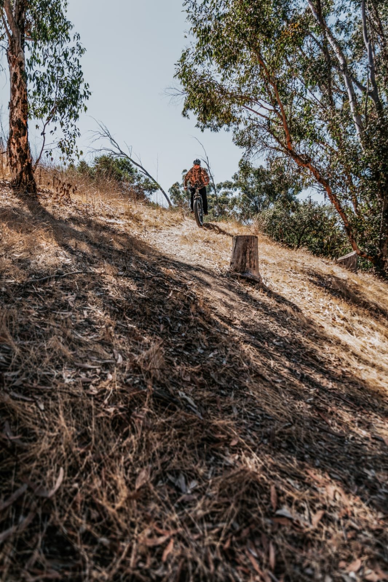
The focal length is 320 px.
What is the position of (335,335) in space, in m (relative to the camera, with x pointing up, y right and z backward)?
(-0.69, 2.18, -4.86)

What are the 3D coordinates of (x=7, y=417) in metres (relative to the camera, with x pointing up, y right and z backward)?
(-0.77, -1.14, -1.92)

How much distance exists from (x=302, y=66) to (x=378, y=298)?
8.11m

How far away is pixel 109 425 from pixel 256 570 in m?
1.11

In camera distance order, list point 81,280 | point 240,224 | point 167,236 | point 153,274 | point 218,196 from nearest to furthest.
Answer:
point 81,280, point 153,274, point 167,236, point 240,224, point 218,196

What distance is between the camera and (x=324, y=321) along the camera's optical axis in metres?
5.38

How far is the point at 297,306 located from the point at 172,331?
305 cm

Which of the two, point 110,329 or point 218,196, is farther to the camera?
point 218,196

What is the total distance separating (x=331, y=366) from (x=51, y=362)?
317 cm

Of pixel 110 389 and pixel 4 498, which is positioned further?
pixel 110 389

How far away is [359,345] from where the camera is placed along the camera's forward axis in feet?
15.9

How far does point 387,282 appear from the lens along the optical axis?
9430 mm

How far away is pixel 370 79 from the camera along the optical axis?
983 centimetres

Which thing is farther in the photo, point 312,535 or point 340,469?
point 340,469

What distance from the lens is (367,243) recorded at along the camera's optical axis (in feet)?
32.2

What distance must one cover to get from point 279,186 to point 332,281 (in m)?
7.02

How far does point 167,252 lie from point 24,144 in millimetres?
4745

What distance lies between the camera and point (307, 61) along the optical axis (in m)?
10.3

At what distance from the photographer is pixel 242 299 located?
209 inches

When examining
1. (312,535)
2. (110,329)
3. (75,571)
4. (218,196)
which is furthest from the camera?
(218,196)

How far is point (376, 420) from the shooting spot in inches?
115

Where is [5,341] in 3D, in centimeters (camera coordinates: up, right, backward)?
(-41, -151, -253)

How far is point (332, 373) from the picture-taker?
147 inches
